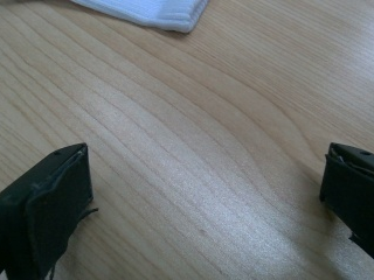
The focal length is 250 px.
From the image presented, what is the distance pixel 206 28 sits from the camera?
142 millimetres

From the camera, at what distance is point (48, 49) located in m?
0.135

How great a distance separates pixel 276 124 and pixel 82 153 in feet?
0.272

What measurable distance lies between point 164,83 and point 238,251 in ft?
0.269

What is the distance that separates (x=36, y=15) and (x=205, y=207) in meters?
0.146

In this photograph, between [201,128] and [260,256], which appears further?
[201,128]

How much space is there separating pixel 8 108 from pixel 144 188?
0.257 feet

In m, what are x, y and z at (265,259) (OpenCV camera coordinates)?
(0.029, 0.043, 0.092)

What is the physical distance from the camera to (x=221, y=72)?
129 millimetres

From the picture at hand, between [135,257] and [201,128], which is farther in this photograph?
[201,128]

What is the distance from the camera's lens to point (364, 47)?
0.137 metres

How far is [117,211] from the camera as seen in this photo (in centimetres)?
9.9

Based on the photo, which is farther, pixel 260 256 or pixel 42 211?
pixel 260 256

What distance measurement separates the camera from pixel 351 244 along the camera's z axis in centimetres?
9.4

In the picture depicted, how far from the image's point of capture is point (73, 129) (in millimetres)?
114

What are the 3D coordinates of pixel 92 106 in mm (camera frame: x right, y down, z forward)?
(-45, -16, 119)

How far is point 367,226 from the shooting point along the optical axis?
0.073m

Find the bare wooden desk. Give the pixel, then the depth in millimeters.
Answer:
(216,134), 113 millimeters
